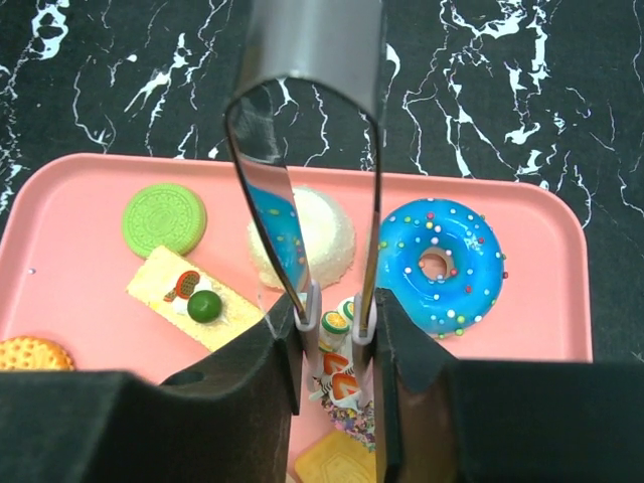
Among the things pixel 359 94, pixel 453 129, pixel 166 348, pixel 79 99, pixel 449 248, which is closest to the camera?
pixel 359 94

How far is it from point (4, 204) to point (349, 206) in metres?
0.201

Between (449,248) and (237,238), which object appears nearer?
(449,248)

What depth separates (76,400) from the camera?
0.034 m

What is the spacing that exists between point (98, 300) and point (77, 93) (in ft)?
0.448

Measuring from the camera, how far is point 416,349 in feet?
0.287

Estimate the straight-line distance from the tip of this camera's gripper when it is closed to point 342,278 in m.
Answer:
0.079

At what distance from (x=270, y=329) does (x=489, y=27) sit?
0.850 feet

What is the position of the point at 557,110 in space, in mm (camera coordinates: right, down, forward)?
(142, -79, 249)

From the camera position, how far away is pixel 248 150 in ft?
0.284

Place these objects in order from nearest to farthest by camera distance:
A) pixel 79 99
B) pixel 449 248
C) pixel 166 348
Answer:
pixel 449 248 → pixel 166 348 → pixel 79 99

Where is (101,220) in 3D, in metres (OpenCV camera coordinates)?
(-0.122, -0.011, 0.255)

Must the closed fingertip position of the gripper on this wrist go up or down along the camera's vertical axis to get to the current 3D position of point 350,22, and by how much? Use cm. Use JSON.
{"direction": "up", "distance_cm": 5.7}

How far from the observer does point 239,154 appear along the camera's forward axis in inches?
3.34

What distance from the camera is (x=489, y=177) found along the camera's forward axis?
0.242 metres

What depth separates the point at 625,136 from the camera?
240 mm

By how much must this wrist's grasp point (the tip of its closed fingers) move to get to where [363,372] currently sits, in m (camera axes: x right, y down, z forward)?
(0.007, 0.023, -0.010)

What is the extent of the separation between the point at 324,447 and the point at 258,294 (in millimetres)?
82

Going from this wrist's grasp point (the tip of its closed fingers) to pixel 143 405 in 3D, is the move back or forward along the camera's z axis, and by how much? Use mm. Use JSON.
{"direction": "back", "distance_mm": 108}

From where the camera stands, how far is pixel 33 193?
0.257 meters

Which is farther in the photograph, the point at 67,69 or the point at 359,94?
the point at 67,69

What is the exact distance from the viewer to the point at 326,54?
71 mm

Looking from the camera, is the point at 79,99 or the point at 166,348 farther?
the point at 79,99

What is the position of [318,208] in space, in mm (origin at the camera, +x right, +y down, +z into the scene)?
(-1, -16, 215)

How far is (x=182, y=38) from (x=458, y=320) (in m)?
0.246

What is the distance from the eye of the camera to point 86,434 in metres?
0.033
